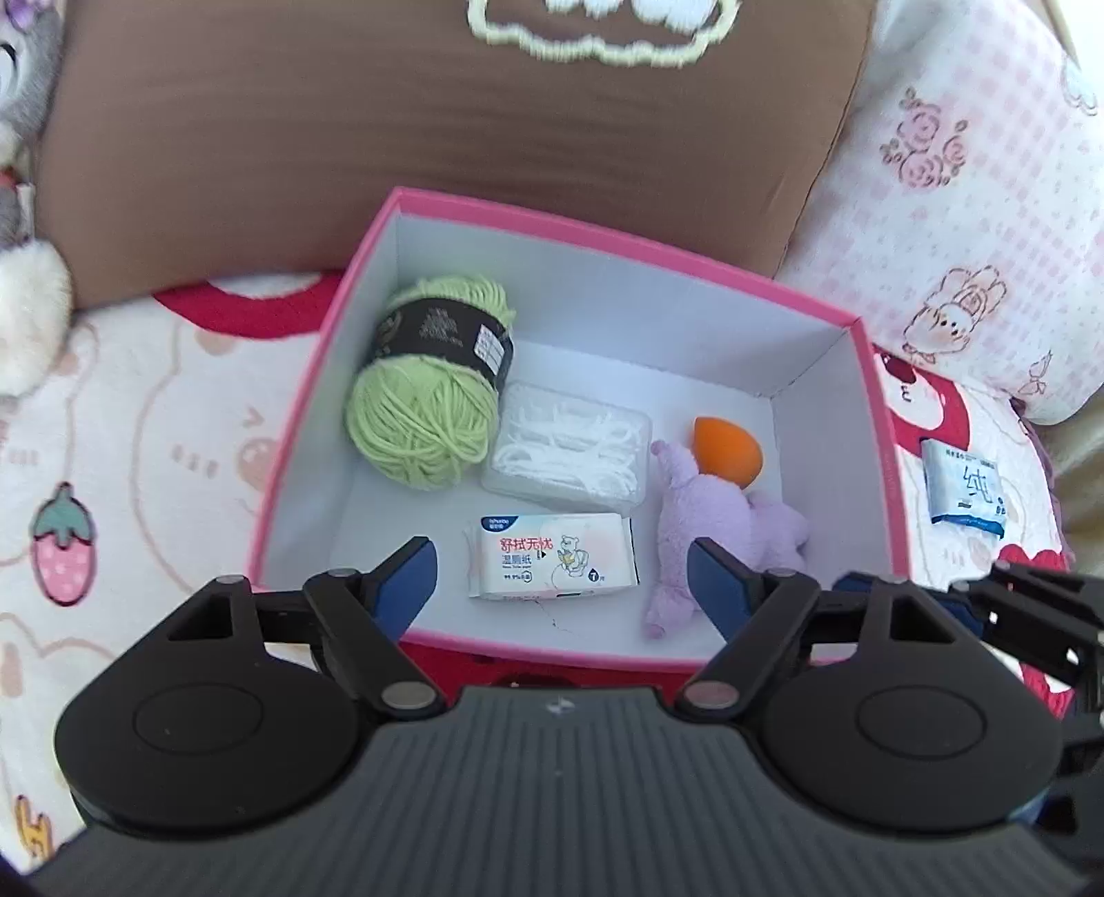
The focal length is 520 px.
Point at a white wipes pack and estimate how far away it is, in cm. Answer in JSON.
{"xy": [553, 556], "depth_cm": 26.0}
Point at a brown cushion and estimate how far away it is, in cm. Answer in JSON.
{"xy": [449, 132], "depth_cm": 25.3}
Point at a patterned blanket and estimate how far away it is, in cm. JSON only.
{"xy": [139, 442], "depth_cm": 24.6}
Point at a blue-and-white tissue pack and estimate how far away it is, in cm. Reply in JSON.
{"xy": [967, 487], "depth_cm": 35.7}
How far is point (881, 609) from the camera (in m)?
0.076
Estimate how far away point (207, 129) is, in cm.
21.9
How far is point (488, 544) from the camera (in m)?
0.254
